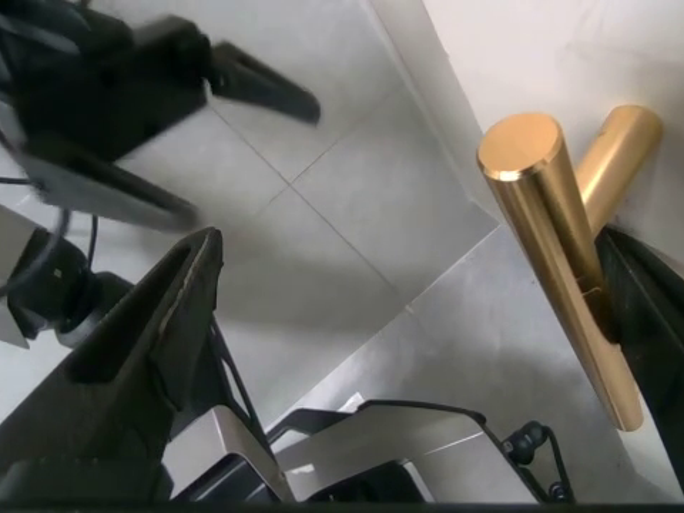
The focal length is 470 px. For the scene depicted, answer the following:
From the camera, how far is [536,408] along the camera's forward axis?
2.347 feet

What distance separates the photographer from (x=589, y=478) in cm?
62.3

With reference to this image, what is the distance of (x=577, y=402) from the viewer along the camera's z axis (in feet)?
2.228

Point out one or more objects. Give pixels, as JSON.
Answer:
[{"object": "handle", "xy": [565, 271]}]

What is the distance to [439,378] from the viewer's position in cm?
85.2
